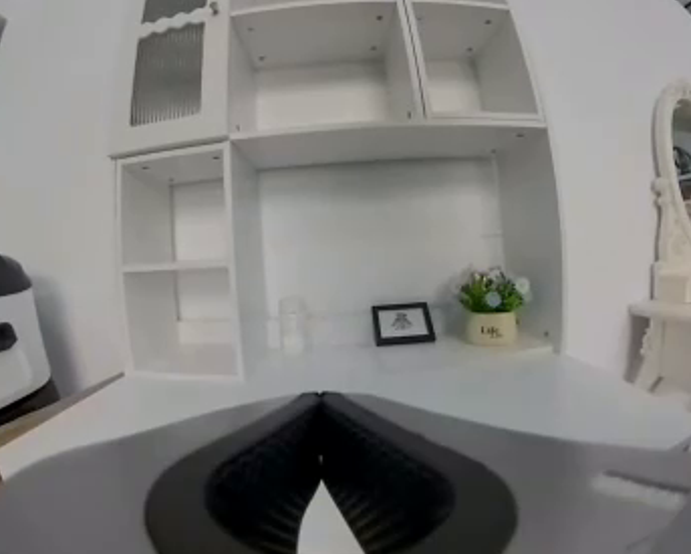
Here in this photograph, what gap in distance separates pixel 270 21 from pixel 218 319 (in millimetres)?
800

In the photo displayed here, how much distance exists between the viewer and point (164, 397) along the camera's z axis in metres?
0.52

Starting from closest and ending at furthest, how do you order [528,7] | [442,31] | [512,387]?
[512,387], [442,31], [528,7]

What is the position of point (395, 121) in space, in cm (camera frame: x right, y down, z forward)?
(10.3, -30.6, 55.4)

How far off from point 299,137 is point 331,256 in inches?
13.28

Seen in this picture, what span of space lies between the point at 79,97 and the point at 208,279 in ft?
2.73

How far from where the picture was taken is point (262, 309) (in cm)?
76.4

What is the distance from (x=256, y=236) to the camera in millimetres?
744

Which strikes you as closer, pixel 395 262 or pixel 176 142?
pixel 176 142

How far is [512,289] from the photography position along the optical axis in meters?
0.64

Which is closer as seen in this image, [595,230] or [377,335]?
[377,335]

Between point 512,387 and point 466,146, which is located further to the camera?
point 466,146

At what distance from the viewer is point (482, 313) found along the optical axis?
2.250 feet

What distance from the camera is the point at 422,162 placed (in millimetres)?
805

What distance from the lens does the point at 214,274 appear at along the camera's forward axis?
821mm

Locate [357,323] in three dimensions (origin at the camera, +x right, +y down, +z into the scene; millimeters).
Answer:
(34, 128, 834)

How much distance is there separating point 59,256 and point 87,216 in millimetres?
196

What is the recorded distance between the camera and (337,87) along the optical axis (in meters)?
0.77

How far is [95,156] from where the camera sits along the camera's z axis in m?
0.76

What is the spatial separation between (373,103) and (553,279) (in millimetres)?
651

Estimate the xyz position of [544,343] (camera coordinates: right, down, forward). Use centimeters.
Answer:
(46.4, 16.1, 64.6)

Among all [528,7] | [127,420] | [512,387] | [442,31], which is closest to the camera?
[127,420]

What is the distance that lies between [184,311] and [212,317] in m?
0.09
